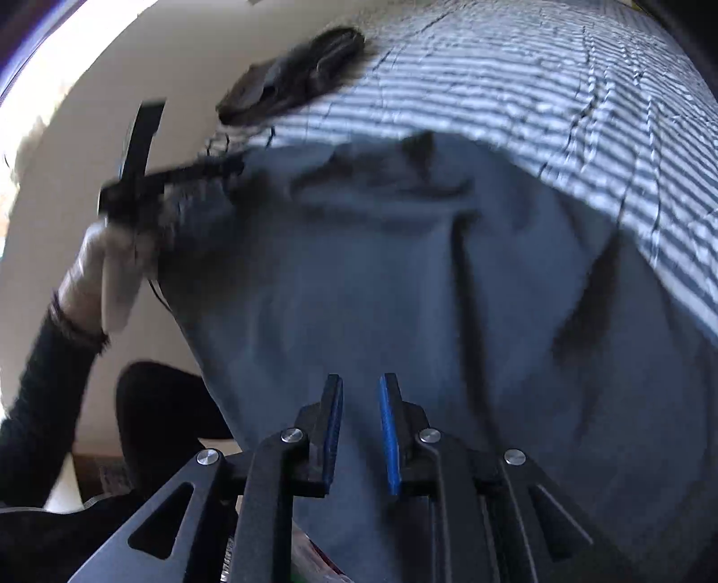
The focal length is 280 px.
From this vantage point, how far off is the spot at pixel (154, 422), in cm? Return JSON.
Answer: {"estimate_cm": 27.7}
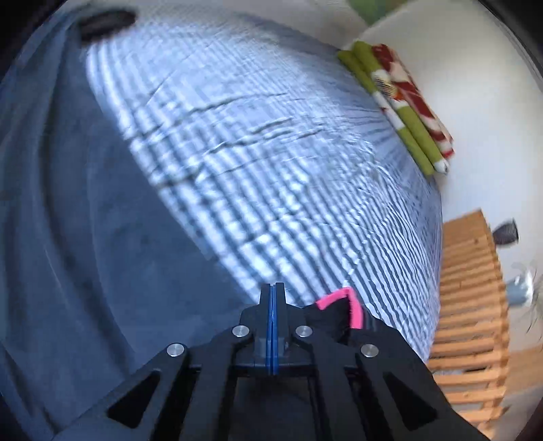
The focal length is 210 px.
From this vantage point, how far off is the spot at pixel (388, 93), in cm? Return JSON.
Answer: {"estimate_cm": 81.1}
